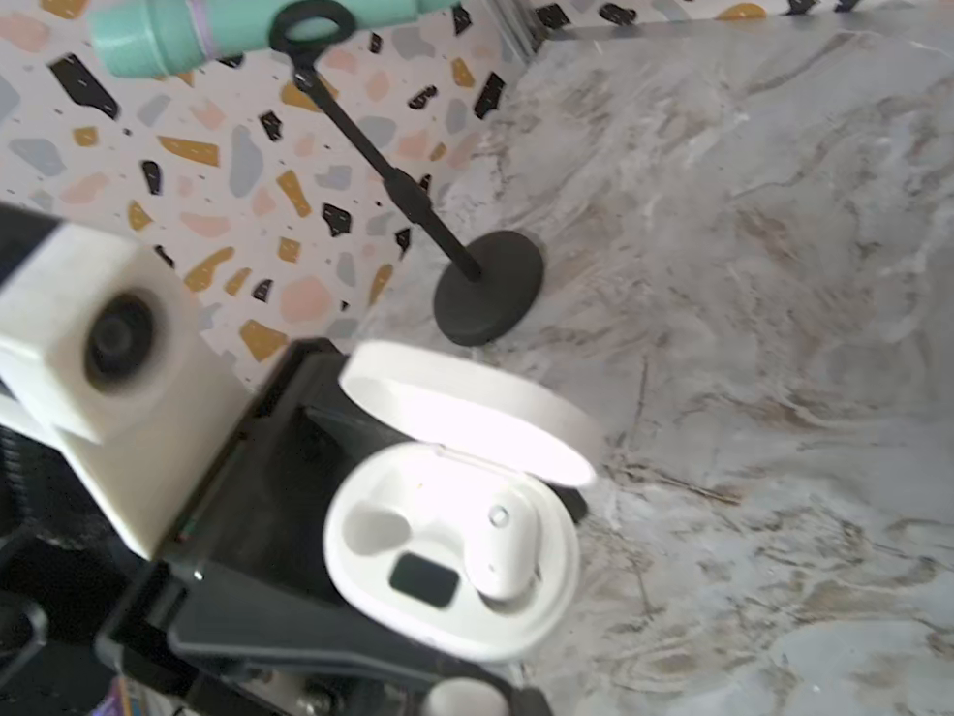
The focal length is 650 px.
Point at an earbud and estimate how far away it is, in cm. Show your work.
Location: (506, 536)
Edges: (464, 545), (538, 545)
Span in the image = 538 - 464 = 74 px
Actual span ~ 1.6 cm
Depth = focal length * actual span / span in the image = 650 * 1.6 / 74 = 14.1 cm
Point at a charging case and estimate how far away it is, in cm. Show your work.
Location: (499, 435)
Edges: (426, 644), (480, 365)
Span in the image = sqrt((480 - 426)**2 + (644 - 365)**2) = 284 px
Actual span ~ 5.5 cm
Depth = focal length * actual span / span in the image = 650 * 5.5 / 284 = 12.6 cm
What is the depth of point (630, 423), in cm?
46.5
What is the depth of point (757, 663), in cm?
35.2
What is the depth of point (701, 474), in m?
0.42
